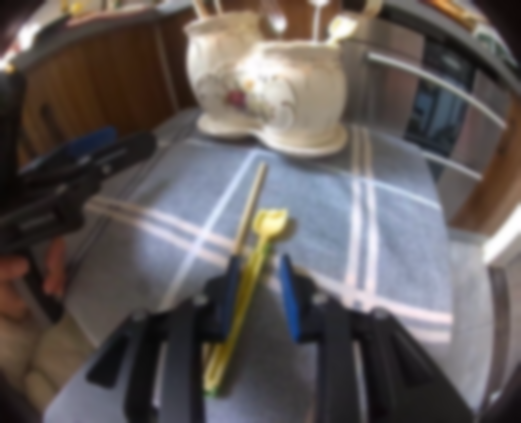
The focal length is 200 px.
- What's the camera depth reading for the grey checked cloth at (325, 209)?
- From where the picture was taken, the grey checked cloth at (325, 209) is about 0.16 m away.
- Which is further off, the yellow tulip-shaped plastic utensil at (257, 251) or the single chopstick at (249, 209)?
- From the camera's viewpoint, the farther of the yellow tulip-shaped plastic utensil at (257, 251) and the single chopstick at (249, 209) is the single chopstick.
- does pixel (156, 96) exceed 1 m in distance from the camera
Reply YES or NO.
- NO
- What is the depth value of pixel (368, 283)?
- In camera coordinates, pixel (368, 283) has a depth of 0.11 m.
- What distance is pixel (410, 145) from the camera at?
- Along the camera's viewing axis, pixel (410, 145) is 0.21 m out.
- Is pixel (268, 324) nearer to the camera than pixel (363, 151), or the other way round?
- Out of pixel (363, 151) and pixel (268, 324), closest to the camera is pixel (268, 324).
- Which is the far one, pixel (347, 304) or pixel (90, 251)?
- From the camera's viewpoint, the farther of pixel (347, 304) and pixel (90, 251) is pixel (90, 251).
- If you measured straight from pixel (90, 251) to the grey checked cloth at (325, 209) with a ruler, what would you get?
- Taking depth into account, pixel (90, 251) and the grey checked cloth at (325, 209) are 0.22 m apart.
